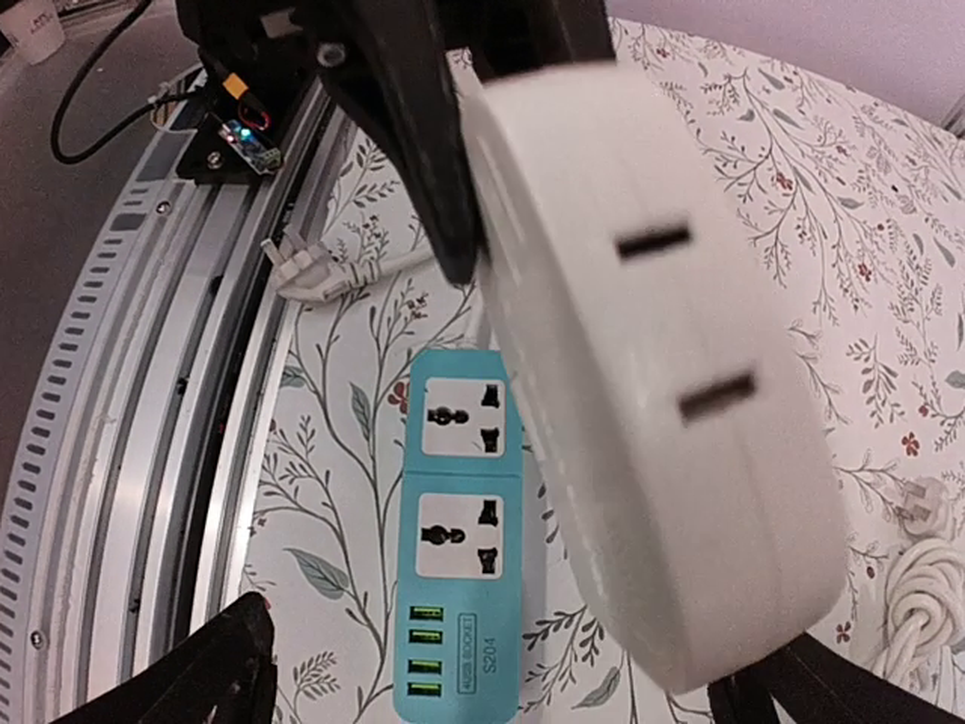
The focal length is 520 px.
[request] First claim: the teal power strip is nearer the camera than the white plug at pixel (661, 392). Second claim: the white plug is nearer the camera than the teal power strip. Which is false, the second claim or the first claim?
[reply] the first claim
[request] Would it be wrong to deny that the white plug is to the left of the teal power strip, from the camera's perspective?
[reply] no
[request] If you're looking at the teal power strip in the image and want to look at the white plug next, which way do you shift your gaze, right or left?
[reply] right
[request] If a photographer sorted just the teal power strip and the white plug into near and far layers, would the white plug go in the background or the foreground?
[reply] the foreground
